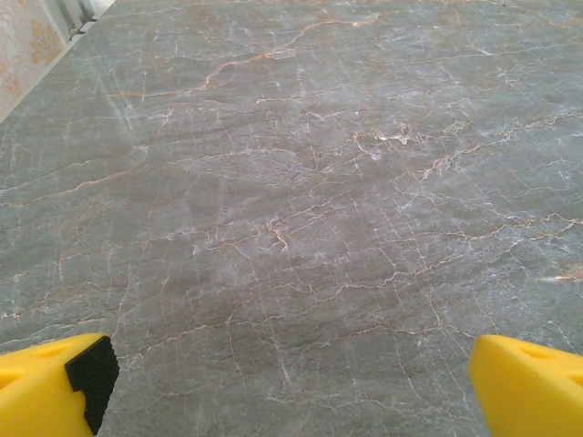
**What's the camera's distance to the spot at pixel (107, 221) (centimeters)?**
Around 20.8 cm.

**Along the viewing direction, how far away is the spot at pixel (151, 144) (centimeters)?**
Around 24.7 cm.

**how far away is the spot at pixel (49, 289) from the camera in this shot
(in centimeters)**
Around 18.3 cm.

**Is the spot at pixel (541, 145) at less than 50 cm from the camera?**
Yes.

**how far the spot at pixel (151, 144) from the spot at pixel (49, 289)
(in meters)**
Around 0.113 m.

